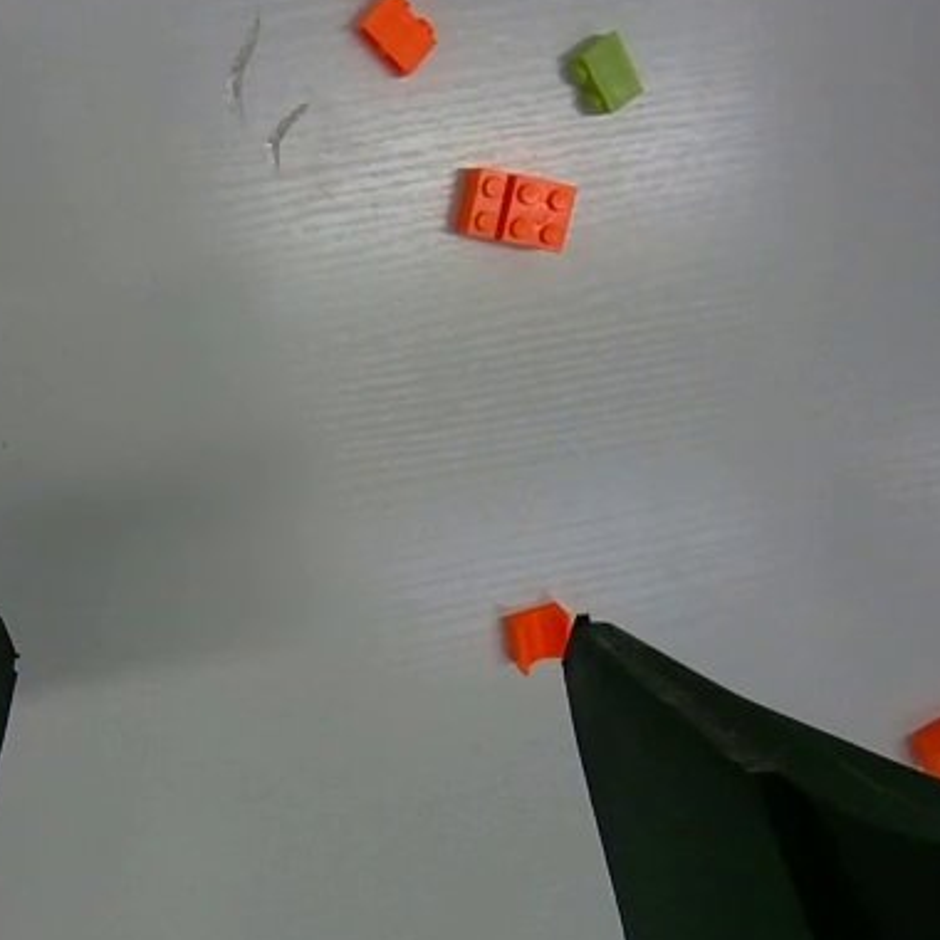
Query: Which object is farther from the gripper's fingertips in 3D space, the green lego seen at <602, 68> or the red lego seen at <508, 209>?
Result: the green lego
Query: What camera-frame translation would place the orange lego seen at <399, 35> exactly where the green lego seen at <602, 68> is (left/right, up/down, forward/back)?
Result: right: 4.9 cm, down: 0.2 cm and forward: 1.1 cm
